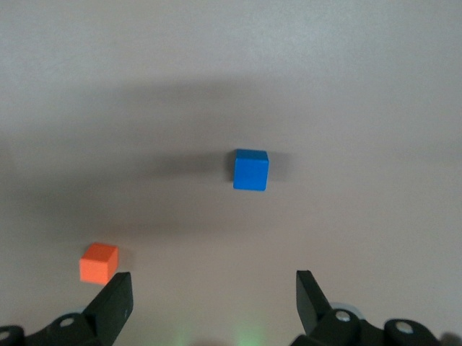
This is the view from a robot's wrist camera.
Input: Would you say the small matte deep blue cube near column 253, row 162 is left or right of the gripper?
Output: Right.
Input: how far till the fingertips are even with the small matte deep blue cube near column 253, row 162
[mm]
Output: ~257 mm.
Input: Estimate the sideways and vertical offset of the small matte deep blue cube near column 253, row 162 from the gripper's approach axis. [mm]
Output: 43 mm to the right; 48 mm up.
